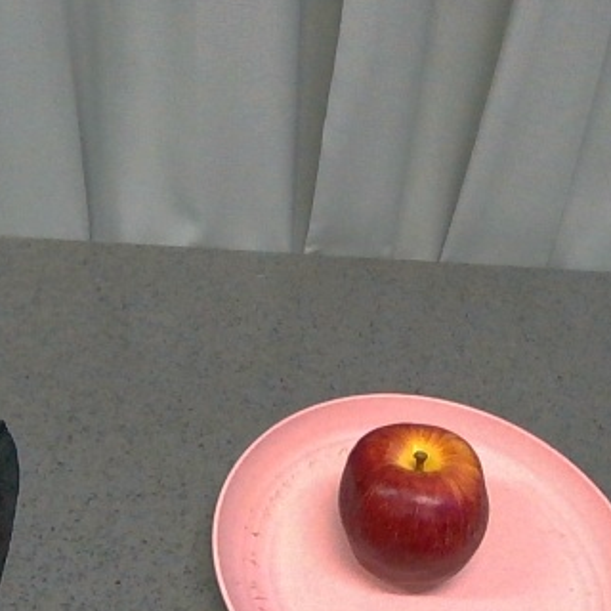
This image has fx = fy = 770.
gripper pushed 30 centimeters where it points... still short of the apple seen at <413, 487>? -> no
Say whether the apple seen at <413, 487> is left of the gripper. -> no
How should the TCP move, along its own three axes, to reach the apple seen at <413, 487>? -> right by 6.5 centimeters, down by 19.2 centimeters, forward by 19.5 centimeters
